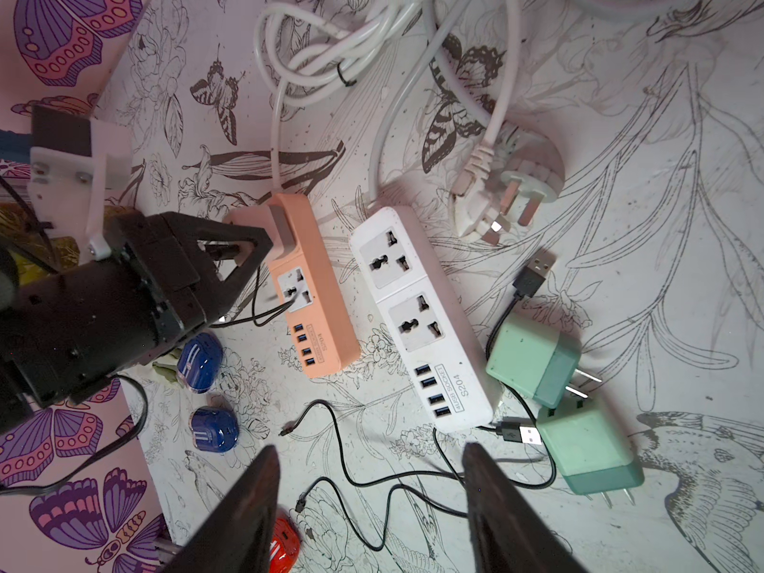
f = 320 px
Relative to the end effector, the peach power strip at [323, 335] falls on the left.
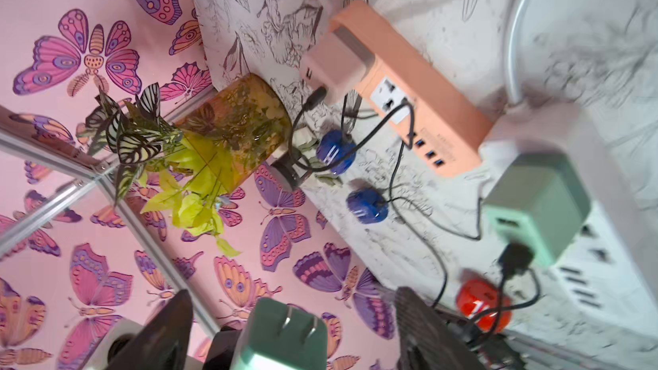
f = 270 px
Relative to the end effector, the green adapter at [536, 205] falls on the right.
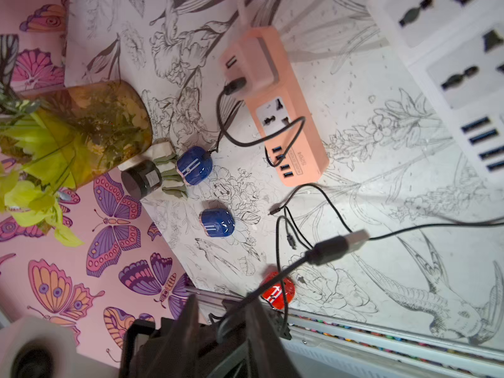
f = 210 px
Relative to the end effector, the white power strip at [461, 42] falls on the right.
